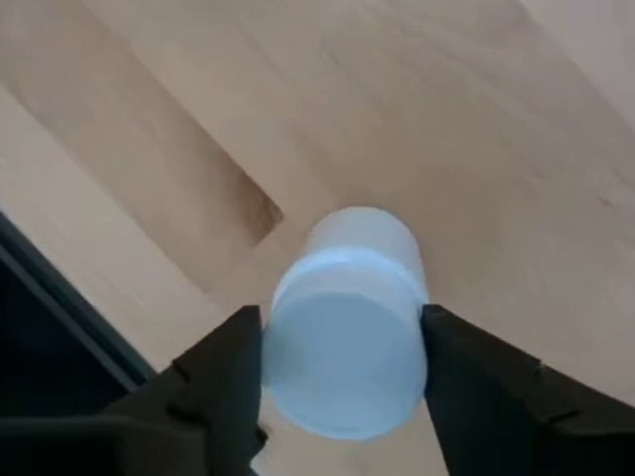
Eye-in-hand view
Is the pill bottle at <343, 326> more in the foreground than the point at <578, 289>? yes
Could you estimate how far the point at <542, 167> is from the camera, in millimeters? ~147 millimeters
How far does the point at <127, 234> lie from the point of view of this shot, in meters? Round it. ~0.18 meters
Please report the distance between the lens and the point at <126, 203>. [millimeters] ~178 millimeters
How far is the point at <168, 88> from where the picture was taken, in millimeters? ~160 millimeters
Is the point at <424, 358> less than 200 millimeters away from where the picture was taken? yes
